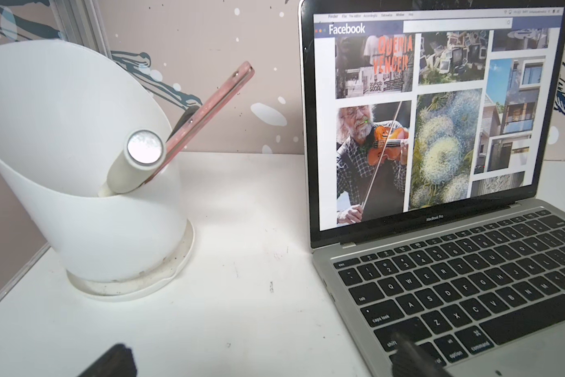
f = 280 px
Operator: Depth reading at the laptop at (450, 261)?
A: 166 millimetres B: 263 millimetres C: 417 millimetres
Robot: B: 263 millimetres
Operator: The laptop at (450, 261) sideways from the fingers: how far?
A: 178 millimetres to the left B: 178 millimetres to the right
Robot: B: 178 millimetres to the right
